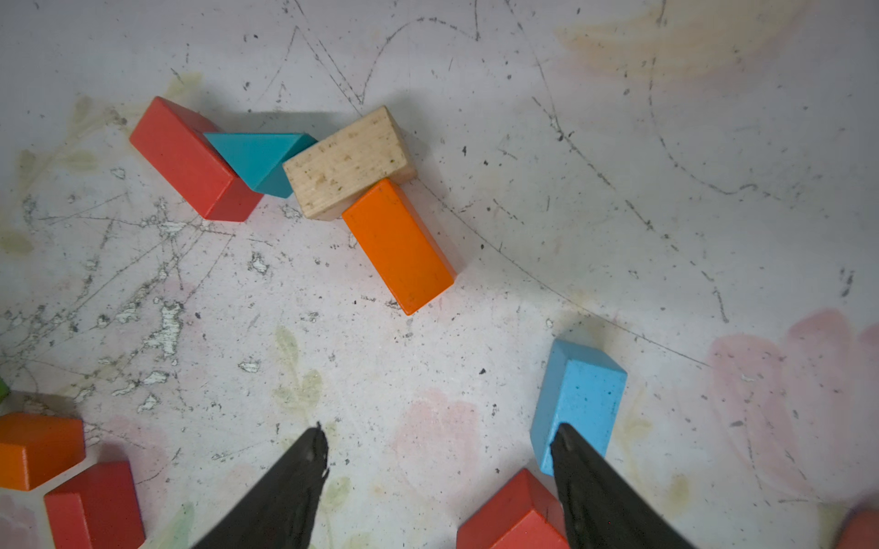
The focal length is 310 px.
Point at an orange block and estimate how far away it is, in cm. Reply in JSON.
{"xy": [382, 220], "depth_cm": 15.3}
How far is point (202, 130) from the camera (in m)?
0.17
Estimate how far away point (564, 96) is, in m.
0.17
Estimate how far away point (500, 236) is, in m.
0.18
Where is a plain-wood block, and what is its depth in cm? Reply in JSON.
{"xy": [361, 155], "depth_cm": 15.2}
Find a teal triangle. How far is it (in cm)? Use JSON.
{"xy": [254, 153], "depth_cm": 15.8}
